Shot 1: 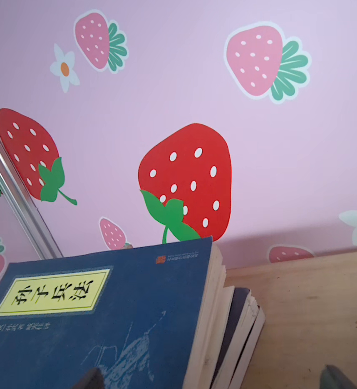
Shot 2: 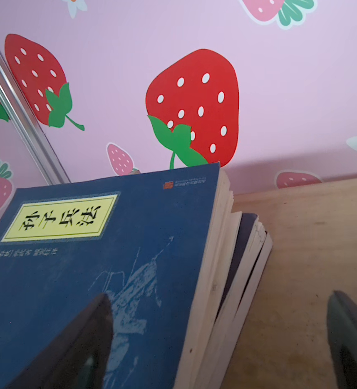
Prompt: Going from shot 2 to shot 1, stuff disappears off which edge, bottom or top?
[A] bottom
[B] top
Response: [A] bottom

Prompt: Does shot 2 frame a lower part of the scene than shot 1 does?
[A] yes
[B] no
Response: [A] yes

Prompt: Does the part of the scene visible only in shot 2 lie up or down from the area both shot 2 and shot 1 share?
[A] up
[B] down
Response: [B] down

